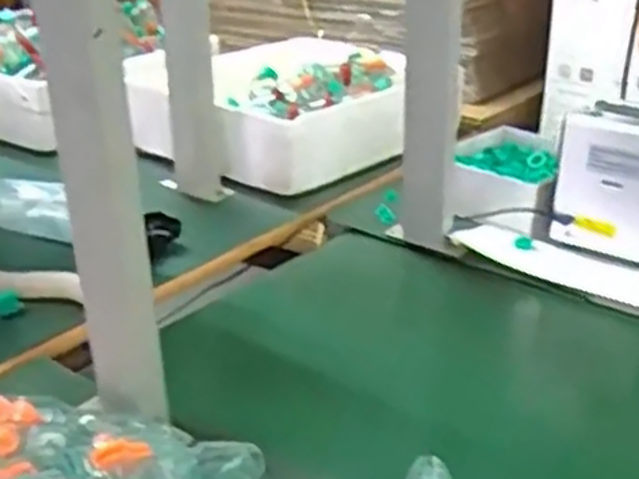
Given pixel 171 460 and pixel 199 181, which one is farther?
pixel 199 181

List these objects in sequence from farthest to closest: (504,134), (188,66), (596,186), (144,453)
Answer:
(504,134)
(188,66)
(596,186)
(144,453)

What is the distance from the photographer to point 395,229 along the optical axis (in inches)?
39.44

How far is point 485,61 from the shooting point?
1915 mm

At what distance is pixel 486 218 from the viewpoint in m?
0.988

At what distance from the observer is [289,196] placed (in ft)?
3.592

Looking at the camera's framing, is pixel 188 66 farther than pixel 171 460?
Yes

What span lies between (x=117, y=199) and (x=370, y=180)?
1.901 ft

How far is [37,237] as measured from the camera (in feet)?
3.380

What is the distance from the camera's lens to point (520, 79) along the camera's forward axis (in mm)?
1935

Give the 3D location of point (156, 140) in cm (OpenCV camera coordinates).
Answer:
(-22.3, -13.6, 122.1)

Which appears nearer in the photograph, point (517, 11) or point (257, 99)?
point (257, 99)

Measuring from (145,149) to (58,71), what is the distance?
67.2 cm

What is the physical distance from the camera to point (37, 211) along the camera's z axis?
106.9cm

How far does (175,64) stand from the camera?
1012mm

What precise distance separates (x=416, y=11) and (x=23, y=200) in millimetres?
507

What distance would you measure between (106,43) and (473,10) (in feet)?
4.757

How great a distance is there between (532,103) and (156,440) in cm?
151.3

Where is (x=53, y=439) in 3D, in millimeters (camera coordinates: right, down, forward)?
(-175, 132, 591)

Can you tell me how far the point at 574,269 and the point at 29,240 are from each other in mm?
602

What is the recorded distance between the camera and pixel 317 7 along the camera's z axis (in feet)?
6.661

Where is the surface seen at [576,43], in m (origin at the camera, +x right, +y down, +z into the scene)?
(0.540, -0.412, 1.861)

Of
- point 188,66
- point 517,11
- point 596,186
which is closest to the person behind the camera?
point 596,186
